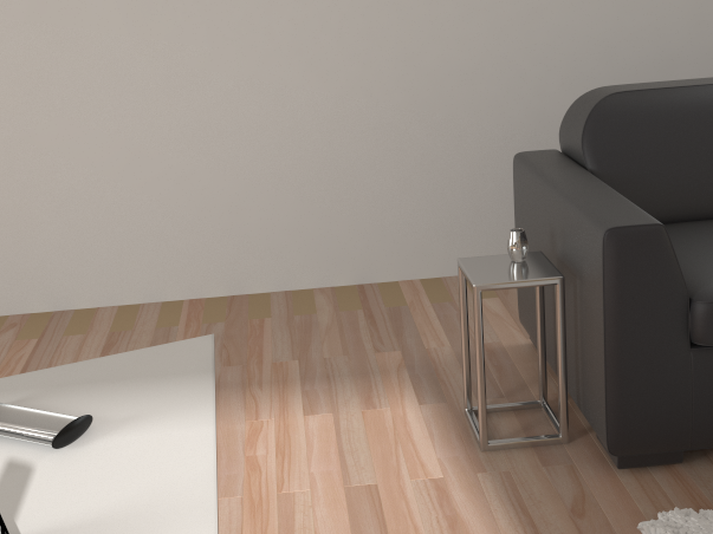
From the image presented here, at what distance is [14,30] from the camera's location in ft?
12.4

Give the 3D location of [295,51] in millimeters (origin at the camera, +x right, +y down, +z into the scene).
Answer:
(-233, -819, 3892)

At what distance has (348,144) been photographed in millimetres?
4023

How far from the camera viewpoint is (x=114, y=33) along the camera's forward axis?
3.81 meters

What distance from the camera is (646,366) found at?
2.61 metres

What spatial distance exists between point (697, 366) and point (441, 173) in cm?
166

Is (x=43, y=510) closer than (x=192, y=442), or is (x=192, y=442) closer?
(x=43, y=510)

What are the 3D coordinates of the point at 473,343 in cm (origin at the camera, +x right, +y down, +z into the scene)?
(39, 25, 357)

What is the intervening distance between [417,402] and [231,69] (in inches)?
59.2

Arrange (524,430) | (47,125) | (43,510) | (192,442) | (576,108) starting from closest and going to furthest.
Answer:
(43,510) → (192,442) → (524,430) → (576,108) → (47,125)

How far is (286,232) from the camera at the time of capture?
13.5 feet

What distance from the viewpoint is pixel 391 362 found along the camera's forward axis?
11.4 ft

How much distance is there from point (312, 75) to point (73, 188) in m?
1.02

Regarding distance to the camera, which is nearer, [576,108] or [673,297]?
[673,297]

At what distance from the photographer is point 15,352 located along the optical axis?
12.3 ft

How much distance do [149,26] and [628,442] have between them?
89.4 inches

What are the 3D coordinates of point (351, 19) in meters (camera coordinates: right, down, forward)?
(-0.02, -0.94, 3.87)

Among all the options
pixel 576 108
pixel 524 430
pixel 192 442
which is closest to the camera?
pixel 192 442

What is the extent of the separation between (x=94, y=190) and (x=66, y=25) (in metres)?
0.64

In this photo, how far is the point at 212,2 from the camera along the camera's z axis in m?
3.81

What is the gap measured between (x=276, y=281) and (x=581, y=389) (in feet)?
5.33

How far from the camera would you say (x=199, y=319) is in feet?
12.9

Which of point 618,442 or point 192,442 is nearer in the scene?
point 192,442
